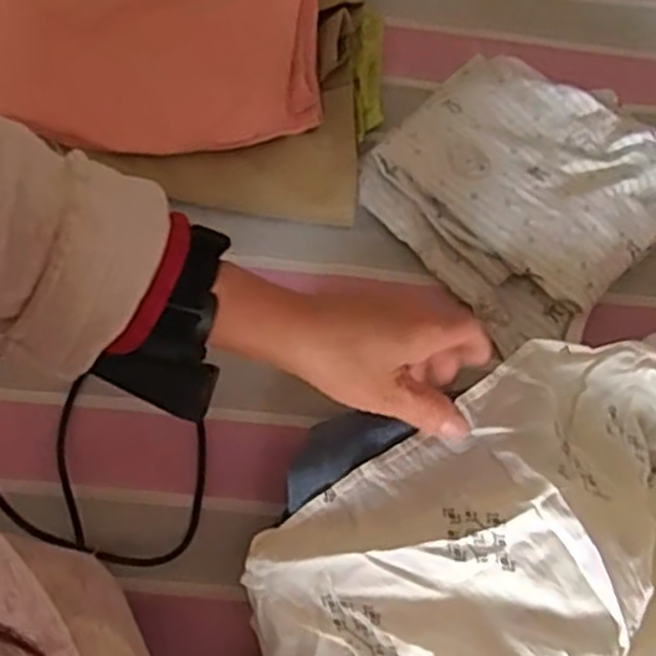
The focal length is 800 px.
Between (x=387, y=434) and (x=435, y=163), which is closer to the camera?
(x=387, y=434)

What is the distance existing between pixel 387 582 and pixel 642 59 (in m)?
0.540

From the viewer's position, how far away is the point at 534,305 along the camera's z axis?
1.960 feet

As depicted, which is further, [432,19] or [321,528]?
[432,19]

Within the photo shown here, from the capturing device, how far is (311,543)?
0.470 metres

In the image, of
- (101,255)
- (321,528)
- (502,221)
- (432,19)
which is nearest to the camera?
(101,255)

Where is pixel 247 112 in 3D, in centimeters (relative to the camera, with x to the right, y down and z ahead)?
(-6.0, -16.1, 61.9)

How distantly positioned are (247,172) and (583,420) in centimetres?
31.4

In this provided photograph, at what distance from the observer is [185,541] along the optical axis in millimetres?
537

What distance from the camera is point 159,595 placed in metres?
0.522

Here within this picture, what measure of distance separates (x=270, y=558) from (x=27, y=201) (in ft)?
0.802

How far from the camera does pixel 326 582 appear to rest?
1.494 ft

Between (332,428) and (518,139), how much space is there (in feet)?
0.871

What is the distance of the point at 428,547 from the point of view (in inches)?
17.27

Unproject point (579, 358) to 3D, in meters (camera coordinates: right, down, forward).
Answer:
(0.160, 0.020, 0.512)

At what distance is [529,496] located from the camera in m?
0.433

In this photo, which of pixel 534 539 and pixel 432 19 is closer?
pixel 534 539

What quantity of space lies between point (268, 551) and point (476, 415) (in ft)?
0.489

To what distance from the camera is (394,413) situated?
43.3 centimetres

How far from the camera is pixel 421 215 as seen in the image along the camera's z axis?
62.0cm

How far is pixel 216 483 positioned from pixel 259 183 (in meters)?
0.235

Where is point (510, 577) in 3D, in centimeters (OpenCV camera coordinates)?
(10.0, 13.7, 43.3)

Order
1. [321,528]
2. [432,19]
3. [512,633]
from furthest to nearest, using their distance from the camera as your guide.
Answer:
[432,19] > [321,528] > [512,633]
